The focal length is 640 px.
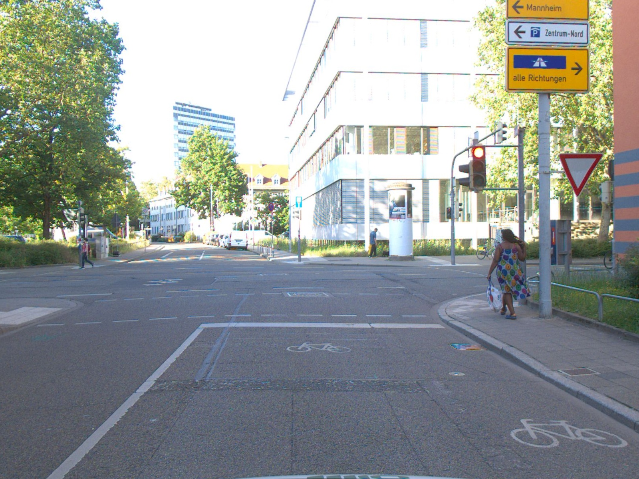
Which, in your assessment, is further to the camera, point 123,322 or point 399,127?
point 399,127

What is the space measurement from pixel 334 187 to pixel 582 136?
1857 cm

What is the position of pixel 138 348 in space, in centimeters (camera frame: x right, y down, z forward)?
(-256, 147, 914)

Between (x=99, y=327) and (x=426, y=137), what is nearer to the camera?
(x=99, y=327)

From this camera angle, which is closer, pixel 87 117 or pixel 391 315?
pixel 391 315

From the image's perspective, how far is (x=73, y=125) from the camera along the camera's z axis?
106 ft

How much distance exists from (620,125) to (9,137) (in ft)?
106

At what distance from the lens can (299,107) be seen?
7833cm

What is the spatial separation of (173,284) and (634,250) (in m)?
14.0

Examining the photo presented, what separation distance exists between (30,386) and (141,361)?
1394 mm

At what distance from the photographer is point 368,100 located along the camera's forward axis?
43.3 metres

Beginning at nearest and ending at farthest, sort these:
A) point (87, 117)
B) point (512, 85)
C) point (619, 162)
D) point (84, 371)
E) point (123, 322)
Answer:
point (84, 371) → point (512, 85) → point (123, 322) → point (619, 162) → point (87, 117)

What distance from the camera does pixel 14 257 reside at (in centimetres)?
3403

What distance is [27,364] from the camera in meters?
8.35

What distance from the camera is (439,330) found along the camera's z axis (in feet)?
36.2

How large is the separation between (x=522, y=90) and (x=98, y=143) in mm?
30129

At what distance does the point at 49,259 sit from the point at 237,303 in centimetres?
2480

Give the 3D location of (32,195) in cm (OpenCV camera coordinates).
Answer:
(-1883, -275, 4253)

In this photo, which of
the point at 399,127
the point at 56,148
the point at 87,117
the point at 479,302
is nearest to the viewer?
the point at 479,302

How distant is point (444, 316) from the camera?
41.3ft

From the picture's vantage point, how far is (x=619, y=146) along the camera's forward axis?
1709 centimetres

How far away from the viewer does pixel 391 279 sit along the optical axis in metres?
21.4

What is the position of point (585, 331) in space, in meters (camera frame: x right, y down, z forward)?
(4.00, 1.31, 9.68)
